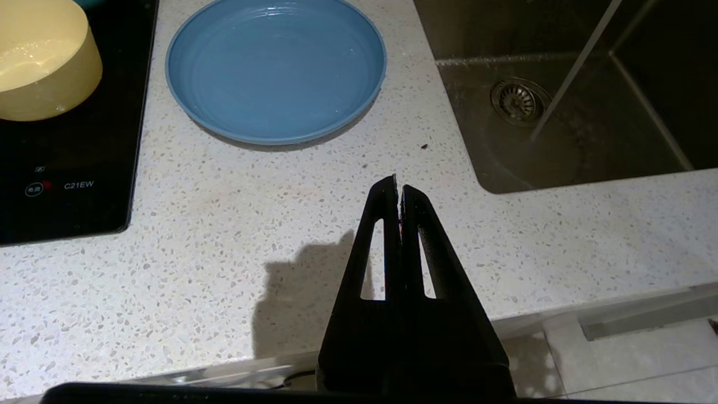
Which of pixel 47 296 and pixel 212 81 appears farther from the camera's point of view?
pixel 212 81

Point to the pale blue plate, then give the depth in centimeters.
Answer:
(275, 68), 36.4 centimeters

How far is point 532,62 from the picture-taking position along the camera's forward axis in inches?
28.08

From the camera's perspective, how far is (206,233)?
0.286m

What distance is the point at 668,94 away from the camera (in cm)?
64.4

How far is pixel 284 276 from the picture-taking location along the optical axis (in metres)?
0.275

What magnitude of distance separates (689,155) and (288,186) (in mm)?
700

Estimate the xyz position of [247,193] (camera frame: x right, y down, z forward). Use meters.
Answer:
(-0.094, -0.011, 0.304)

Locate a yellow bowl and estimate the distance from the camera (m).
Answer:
(42, 62), 0.345 m

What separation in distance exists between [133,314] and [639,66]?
0.895 metres

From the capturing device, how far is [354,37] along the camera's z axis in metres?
0.380

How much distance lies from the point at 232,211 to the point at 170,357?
0.372ft

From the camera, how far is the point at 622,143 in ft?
2.132

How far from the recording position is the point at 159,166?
12.20 inches

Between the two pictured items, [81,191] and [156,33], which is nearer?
[81,191]

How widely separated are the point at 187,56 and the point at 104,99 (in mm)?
84

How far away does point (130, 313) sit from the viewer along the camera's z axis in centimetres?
25.6

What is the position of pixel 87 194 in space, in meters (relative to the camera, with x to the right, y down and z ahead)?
(-0.221, -0.010, 0.291)
